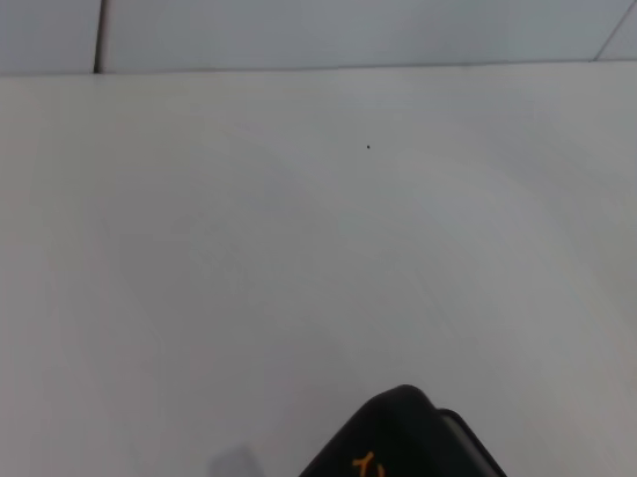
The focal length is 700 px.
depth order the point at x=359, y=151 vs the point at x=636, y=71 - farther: The point at x=636, y=71
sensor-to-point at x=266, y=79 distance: 415mm
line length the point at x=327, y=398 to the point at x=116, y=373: 81mm
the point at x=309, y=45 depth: 425mm
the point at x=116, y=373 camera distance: 259mm
